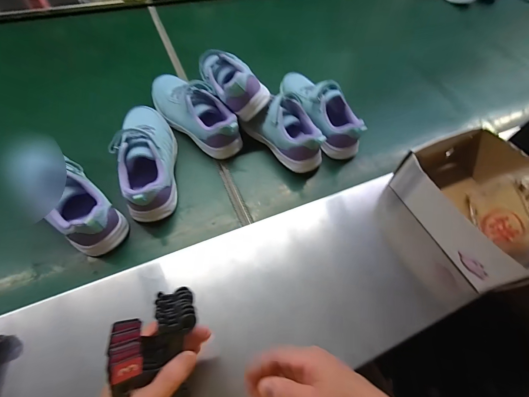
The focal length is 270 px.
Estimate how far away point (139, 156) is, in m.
0.432
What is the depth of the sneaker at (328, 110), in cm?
56.4
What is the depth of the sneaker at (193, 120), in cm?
53.9
